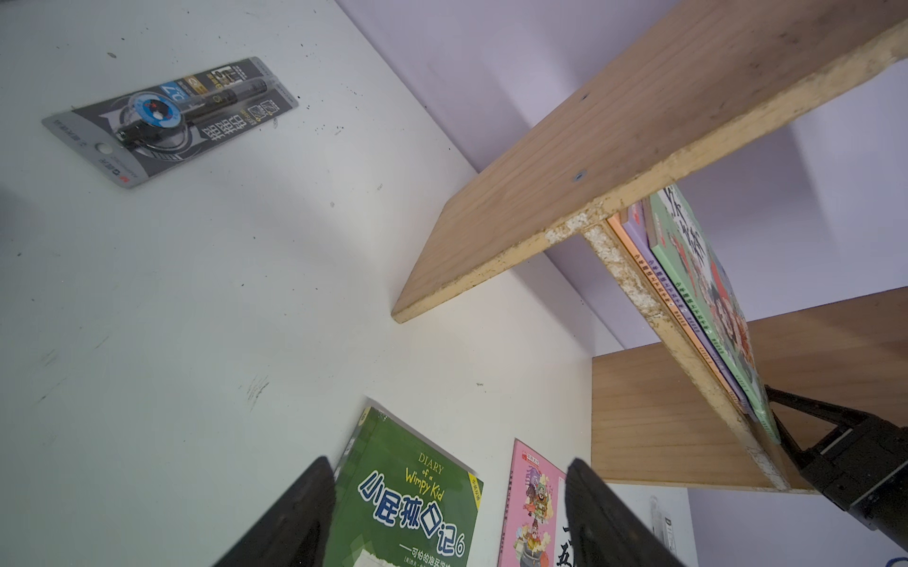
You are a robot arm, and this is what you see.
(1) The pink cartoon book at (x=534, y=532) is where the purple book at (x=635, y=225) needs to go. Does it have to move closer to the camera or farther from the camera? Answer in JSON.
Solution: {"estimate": "farther"}
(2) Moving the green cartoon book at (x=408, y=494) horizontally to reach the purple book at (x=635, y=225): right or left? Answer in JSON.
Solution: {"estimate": "right"}
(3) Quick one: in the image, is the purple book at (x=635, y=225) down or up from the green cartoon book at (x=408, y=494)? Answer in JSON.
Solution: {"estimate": "up"}
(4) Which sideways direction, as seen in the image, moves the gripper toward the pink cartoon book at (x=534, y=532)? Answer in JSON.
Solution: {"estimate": "right"}
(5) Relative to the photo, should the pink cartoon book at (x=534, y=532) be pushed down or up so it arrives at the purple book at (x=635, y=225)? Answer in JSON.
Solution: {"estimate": "up"}
